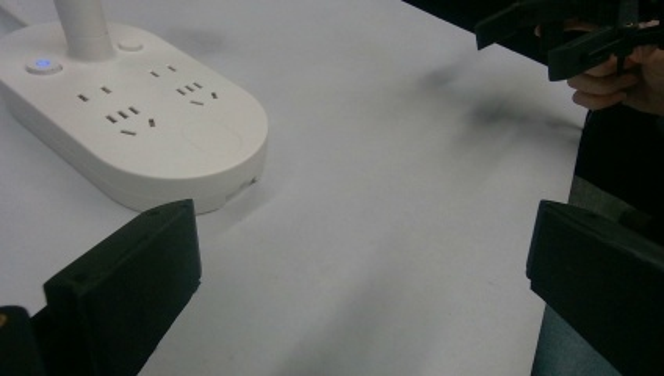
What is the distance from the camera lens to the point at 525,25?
0.300m

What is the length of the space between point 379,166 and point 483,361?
138mm

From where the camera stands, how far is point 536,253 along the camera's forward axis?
0.084 m

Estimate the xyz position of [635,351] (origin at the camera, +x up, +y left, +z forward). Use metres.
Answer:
(-0.031, -0.057, 0.063)

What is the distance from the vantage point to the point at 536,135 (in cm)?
34.5

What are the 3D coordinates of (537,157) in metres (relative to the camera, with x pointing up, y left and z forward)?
(0.029, -0.193, 0.317)

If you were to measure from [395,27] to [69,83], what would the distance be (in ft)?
1.271

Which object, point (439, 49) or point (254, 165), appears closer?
point (254, 165)

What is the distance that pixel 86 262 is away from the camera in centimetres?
6.0

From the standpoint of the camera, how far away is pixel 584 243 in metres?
0.071

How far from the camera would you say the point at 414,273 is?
0.194 metres

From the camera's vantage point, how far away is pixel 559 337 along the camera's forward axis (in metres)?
0.191

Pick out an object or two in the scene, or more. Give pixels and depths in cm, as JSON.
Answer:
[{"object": "lit blue button", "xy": [43, 65], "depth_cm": 19.0}]

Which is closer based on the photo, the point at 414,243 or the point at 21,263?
the point at 21,263

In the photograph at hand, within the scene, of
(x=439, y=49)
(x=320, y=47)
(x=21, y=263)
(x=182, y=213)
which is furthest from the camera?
(x=439, y=49)

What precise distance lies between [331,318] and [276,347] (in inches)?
1.15

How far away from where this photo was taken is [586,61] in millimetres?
226
